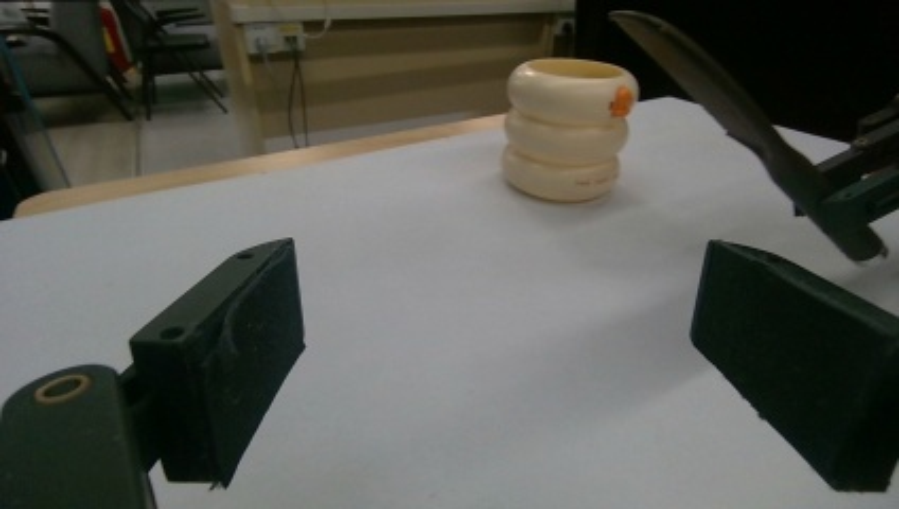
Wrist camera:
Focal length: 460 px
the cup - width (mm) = 96
